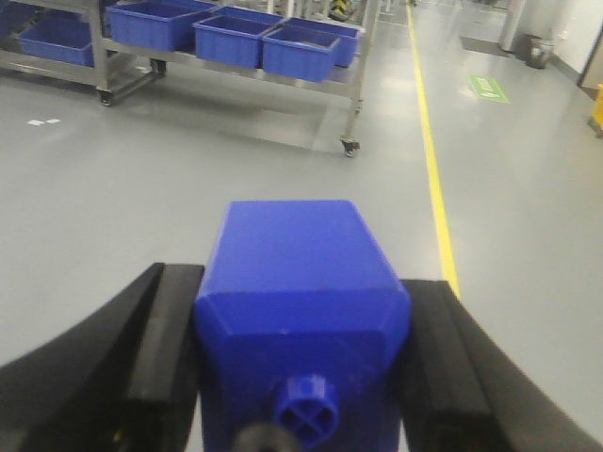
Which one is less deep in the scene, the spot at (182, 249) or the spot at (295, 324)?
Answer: spot at (295, 324)
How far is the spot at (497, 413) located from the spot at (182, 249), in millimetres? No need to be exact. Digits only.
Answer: 1672
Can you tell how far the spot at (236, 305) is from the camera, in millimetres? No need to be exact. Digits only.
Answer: 87
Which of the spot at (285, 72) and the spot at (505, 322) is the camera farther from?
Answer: spot at (285, 72)
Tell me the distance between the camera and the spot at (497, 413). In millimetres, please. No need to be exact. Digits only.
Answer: 68
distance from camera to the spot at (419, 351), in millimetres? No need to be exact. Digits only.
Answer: 84
